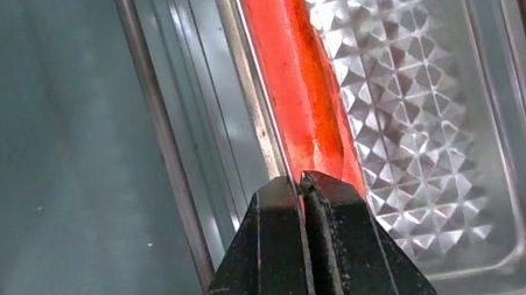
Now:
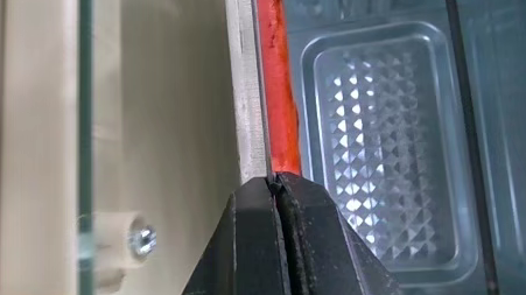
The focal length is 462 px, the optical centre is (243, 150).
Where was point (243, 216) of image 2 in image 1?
on the gripper
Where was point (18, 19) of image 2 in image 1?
out of view
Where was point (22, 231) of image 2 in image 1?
out of view
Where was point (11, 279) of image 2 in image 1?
out of view
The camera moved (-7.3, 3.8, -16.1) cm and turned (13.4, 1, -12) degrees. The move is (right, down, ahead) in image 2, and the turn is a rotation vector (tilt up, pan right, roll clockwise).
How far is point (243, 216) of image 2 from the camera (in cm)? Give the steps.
Same point in image 1: it moves with the camera, so can't triangulate
Depth ≈ 7.3 cm
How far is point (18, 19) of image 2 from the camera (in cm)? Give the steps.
Same point in image 1: out of view, so can't triangulate
Depth ≈ 14.3 cm
